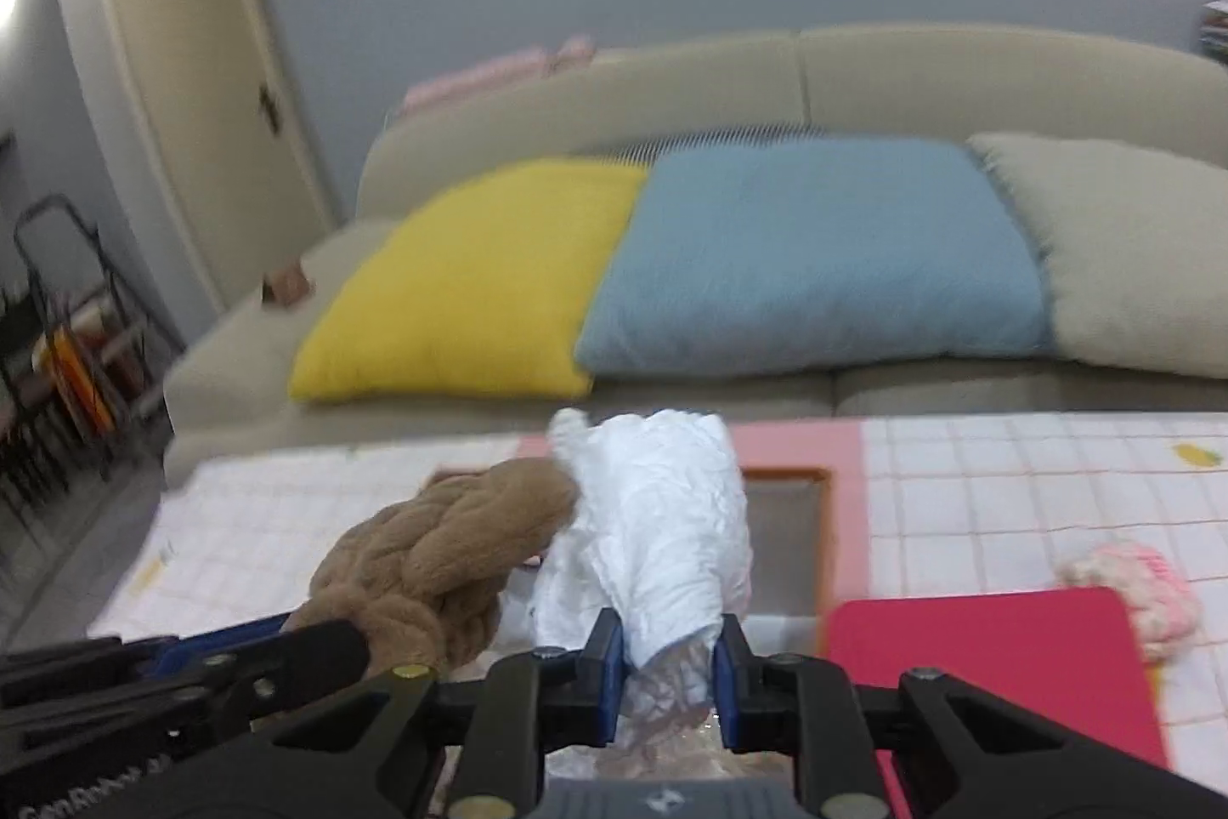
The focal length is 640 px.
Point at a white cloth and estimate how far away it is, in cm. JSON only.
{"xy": [653, 543], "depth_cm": 14.5}
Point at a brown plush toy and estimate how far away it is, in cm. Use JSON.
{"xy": [422, 574], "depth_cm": 18.3}
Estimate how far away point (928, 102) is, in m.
0.903
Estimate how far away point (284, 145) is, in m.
2.250
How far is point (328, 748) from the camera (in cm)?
6.9
